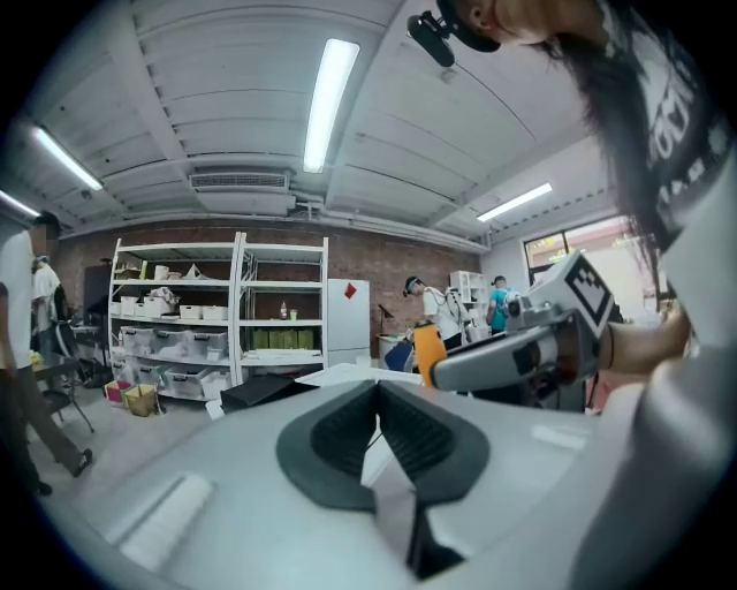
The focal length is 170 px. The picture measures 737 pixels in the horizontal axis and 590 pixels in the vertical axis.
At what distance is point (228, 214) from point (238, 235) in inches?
34.08

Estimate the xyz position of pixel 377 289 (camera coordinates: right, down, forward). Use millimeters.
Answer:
(100, -67, 2937)

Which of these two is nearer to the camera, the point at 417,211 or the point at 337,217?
the point at 337,217

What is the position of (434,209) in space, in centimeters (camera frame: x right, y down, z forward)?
(115.1, -153.9, 287.1)

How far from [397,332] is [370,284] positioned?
98.0 centimetres

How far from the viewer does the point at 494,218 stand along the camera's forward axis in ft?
9.86

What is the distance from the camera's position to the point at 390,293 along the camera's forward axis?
3020mm

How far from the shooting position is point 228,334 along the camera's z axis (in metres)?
1.50

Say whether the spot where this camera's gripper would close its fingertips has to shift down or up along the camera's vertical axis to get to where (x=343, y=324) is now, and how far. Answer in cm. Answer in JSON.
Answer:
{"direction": "down", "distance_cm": 31.2}

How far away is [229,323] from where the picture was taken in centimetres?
151.5

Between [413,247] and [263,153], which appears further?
[413,247]

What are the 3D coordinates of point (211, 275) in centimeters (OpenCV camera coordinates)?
(-230.9, -25.7, 198.1)

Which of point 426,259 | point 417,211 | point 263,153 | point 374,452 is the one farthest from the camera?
point 426,259

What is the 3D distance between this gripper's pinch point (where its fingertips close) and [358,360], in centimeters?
83.5

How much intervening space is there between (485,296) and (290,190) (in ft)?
14.13

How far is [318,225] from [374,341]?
212.8 cm

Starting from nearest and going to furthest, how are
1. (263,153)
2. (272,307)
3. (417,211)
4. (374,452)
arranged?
(374,452)
(263,153)
(272,307)
(417,211)

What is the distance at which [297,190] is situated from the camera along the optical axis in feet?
7.27

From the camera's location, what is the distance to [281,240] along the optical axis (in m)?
2.43

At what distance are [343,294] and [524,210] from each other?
3779mm

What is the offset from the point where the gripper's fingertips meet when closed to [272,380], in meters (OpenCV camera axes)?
(-0.395, 0.288, 0.475)

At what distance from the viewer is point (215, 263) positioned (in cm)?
201.6

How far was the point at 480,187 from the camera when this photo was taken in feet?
6.76

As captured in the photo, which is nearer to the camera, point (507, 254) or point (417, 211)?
point (417, 211)

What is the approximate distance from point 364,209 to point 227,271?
7.894ft

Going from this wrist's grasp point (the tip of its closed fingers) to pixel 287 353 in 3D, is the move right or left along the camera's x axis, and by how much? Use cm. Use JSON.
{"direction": "left", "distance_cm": 95.4}

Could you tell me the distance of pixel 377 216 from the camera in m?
3.09
